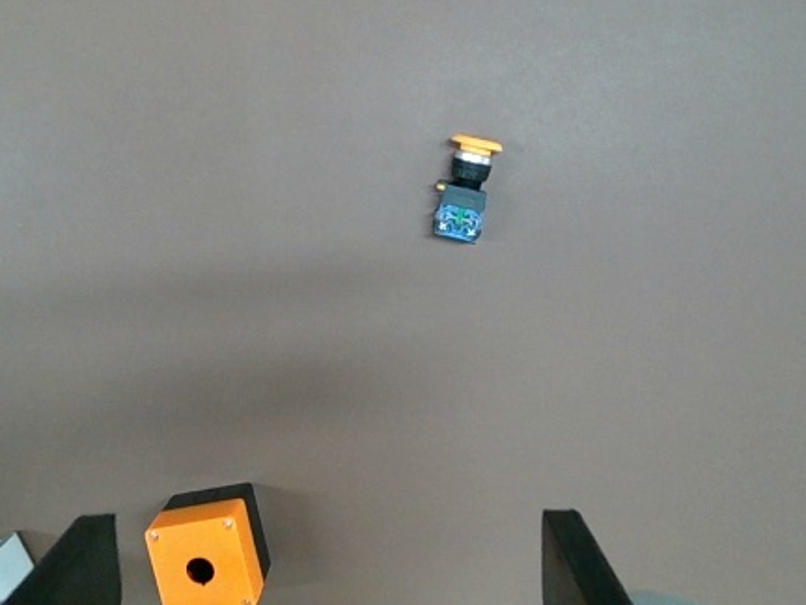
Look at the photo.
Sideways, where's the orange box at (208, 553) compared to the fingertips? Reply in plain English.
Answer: I need to move sideways to line up with the orange box at (208, 553), and the move is 11.5 cm left.
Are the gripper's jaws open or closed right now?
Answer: Open, with a wide gap
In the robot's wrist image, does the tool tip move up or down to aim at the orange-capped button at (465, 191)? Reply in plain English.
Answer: For pointing at the orange-capped button at (465, 191), the required shift in the wrist image is up.
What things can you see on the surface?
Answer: Push-button switch, orange-and-black box, partly visible pale objects
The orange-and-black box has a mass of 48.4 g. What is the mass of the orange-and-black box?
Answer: The orange-and-black box has a mass of 48.4 g.
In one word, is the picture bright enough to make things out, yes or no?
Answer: Yes
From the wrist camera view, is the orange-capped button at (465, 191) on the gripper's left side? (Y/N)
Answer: N
